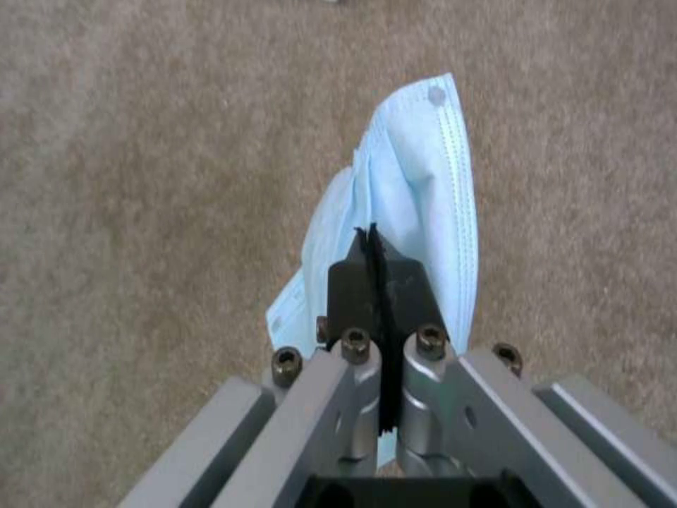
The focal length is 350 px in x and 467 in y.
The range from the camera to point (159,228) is 290 mm.
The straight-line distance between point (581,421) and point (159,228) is 302 mm.
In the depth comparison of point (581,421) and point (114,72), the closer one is point (581,421).
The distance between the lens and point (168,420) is 253 mm.
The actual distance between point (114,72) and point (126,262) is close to 151 mm.
